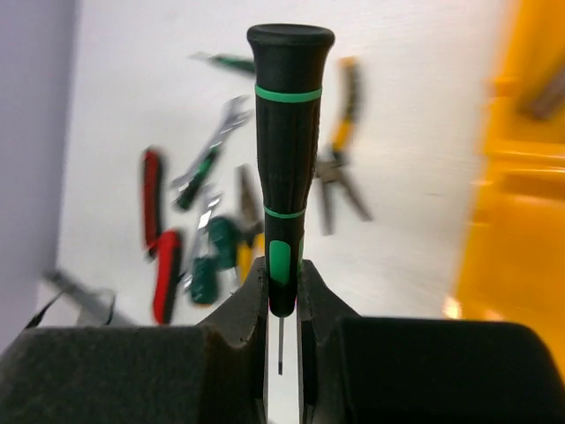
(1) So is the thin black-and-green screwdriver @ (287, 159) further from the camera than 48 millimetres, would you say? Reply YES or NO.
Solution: YES
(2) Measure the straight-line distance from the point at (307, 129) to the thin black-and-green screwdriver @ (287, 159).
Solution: 9 millimetres
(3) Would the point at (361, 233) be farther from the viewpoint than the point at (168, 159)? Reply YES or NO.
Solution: NO
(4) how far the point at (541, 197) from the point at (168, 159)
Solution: 425 millimetres
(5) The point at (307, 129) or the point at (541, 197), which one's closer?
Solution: The point at (307, 129)
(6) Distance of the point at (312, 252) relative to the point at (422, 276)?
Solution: 106 millimetres
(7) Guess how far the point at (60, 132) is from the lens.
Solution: 698 millimetres
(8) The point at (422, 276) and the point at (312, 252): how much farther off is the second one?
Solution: 62 millimetres
